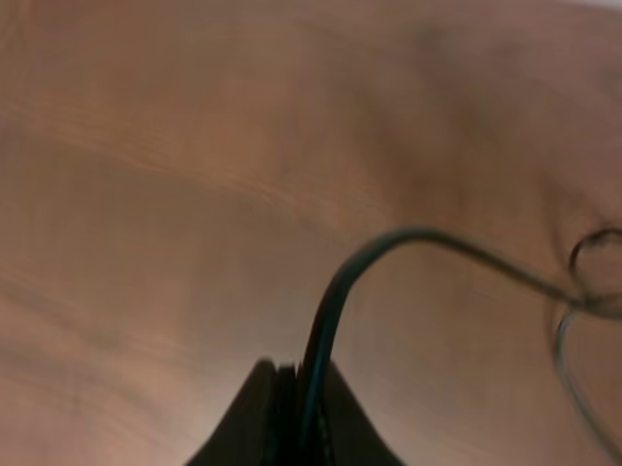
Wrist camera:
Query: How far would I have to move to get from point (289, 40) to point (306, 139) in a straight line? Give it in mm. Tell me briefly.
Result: Roughly 132 mm.
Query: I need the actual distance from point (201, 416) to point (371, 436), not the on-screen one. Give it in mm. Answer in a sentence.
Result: My estimate is 404 mm.
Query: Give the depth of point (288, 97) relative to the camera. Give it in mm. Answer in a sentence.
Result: It's 488 mm away.
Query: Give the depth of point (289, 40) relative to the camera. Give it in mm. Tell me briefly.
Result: 506 mm or so.
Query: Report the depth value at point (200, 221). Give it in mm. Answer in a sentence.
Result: Its depth is about 462 mm.
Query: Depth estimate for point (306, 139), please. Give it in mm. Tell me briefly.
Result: 475 mm or so.
